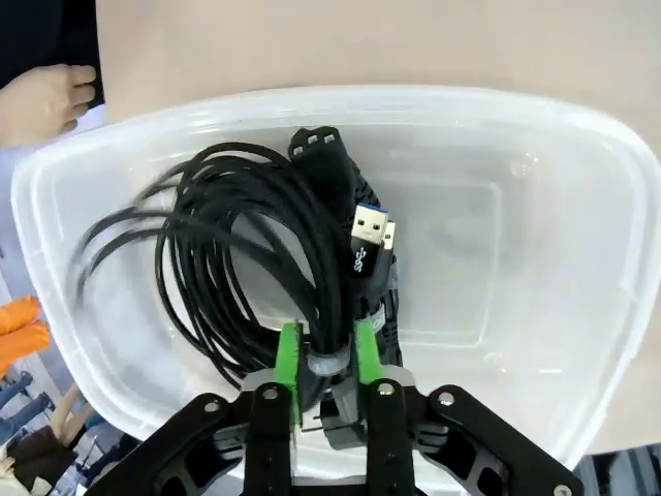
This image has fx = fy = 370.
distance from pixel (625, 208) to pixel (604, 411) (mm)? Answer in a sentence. That's roughly 90 millimetres.
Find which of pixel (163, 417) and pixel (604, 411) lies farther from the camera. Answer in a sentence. Pixel (163, 417) is deeper.
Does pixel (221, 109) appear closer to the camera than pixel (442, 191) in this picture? yes
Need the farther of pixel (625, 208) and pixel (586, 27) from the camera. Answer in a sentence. The more distant is pixel (586, 27).
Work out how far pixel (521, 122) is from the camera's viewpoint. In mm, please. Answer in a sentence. Pixel (521, 122) sits about 100 millimetres away.
